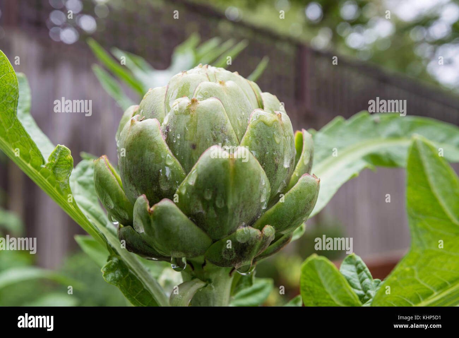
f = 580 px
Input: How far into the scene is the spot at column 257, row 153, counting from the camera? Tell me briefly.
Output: Approximately 23.0 centimetres.
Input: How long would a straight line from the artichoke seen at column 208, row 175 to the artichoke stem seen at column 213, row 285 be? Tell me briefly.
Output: Roughly 5.9 centimetres in a straight line.
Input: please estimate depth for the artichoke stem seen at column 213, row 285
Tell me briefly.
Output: 25.5 centimetres, roughly.
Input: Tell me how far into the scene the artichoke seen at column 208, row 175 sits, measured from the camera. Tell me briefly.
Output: Close to 22.2 centimetres.
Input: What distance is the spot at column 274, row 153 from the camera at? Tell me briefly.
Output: I'd say 23.3 centimetres.
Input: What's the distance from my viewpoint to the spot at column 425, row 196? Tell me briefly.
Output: I'd estimate 24.5 centimetres.
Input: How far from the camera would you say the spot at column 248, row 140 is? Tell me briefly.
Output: About 22.9 centimetres from the camera.
